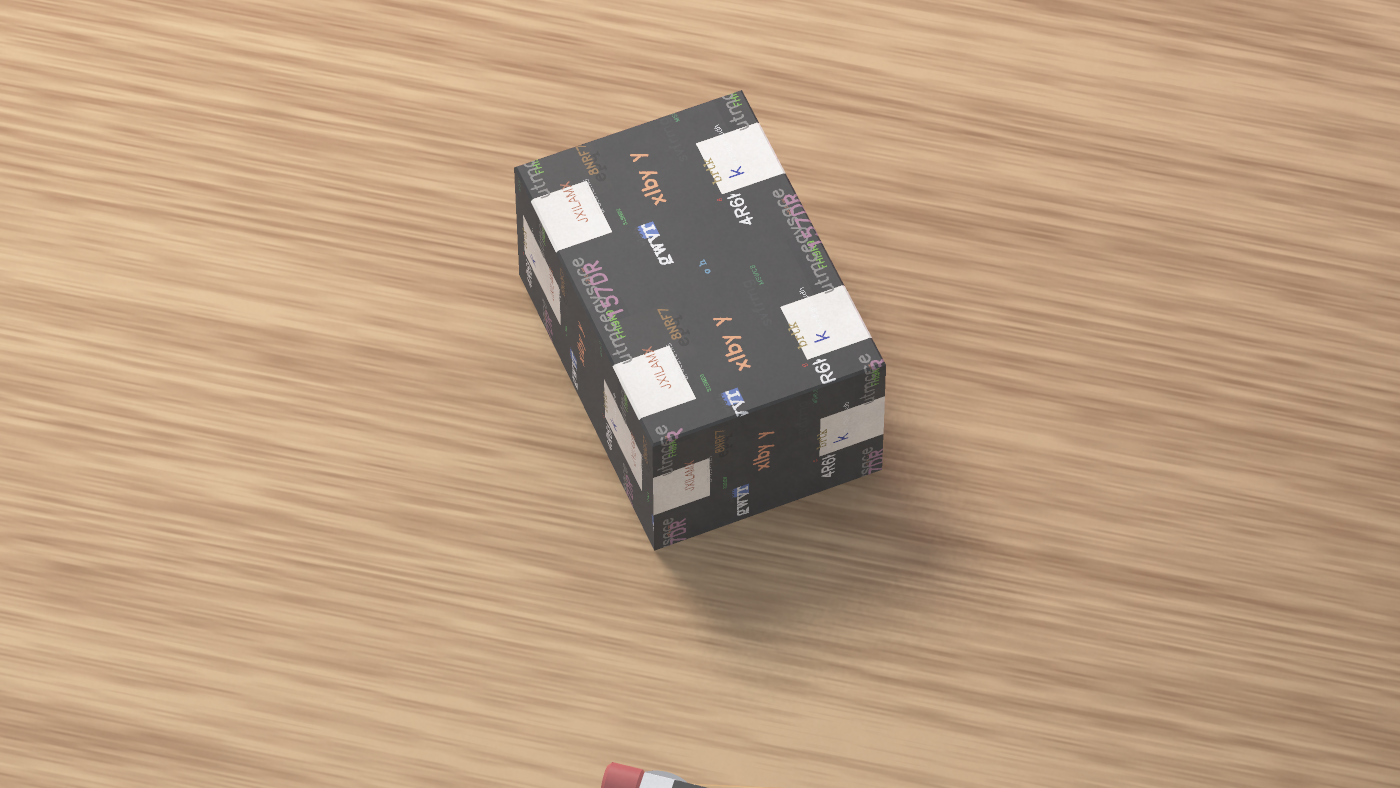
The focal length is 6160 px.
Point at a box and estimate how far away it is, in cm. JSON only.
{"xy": [700, 319], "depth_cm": 194.4}
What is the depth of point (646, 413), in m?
1.925
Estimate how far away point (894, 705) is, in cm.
193.8
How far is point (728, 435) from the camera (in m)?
1.931
